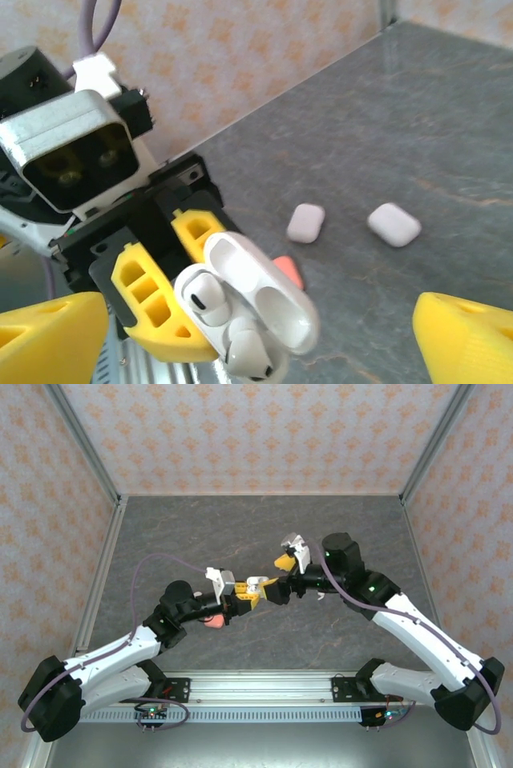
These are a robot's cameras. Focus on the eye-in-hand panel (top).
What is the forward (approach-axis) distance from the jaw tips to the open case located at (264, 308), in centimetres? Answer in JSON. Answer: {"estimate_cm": 2.3}
